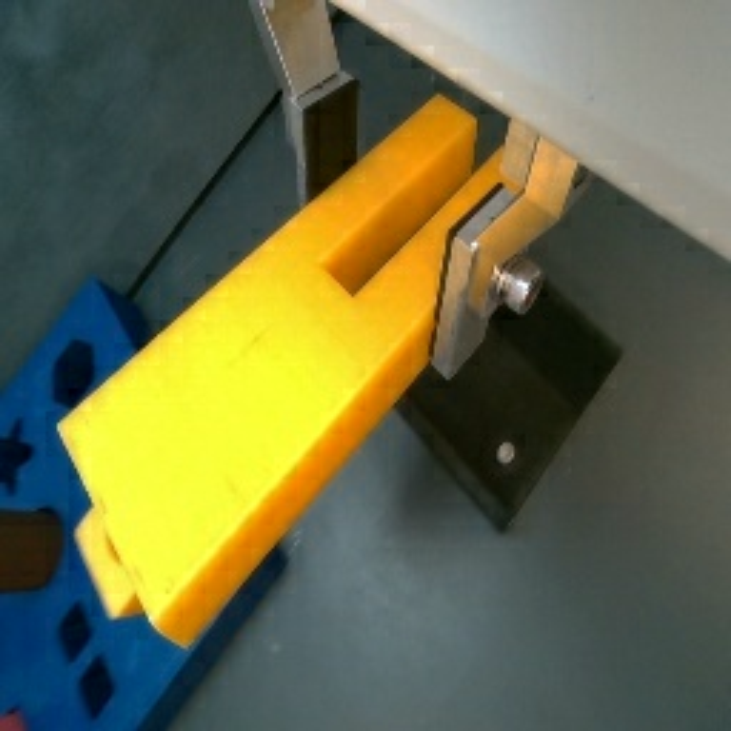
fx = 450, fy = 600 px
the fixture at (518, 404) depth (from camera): 29.5 centimetres
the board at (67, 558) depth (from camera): 30.8 centimetres
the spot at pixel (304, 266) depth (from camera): 14.2 centimetres
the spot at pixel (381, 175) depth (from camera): 15.9 centimetres
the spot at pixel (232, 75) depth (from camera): 38.7 centimetres
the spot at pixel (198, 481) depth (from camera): 11.1 centimetres
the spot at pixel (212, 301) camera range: 13.7 centimetres
